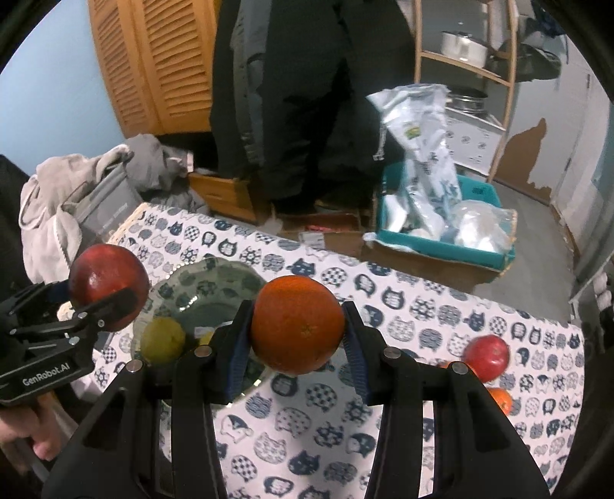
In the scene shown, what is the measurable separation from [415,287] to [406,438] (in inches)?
13.01

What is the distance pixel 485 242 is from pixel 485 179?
0.274 metres

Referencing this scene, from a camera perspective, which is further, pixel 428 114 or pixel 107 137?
pixel 107 137

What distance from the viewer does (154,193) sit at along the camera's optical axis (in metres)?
0.765

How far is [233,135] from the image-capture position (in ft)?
1.849

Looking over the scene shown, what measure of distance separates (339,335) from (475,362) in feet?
0.928

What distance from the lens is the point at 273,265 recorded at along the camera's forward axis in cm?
39.4

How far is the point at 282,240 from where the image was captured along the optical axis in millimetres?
418

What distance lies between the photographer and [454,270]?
0.454 meters

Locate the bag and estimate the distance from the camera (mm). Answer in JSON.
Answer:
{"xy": [422, 154], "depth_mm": 401}

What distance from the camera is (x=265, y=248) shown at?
414 millimetres

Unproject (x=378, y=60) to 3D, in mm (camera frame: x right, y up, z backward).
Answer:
(180, 412, -373)

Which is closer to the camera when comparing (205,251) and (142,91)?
(205,251)

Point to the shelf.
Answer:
(469,66)

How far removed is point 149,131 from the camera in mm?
779

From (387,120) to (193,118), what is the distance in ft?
2.062

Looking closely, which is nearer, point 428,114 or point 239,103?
point 428,114

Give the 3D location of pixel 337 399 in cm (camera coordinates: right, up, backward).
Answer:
(5.1, -18.6, -24.7)

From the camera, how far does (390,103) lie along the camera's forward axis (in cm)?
35.8
